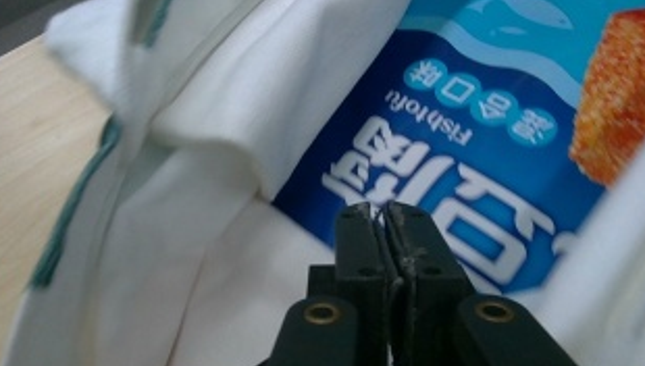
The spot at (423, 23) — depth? roughly 19 cm
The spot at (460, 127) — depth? roughly 17 cm
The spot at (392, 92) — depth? roughly 18 cm
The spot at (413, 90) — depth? roughly 18 cm
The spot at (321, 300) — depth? roughly 7 cm
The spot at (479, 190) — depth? roughly 16 cm
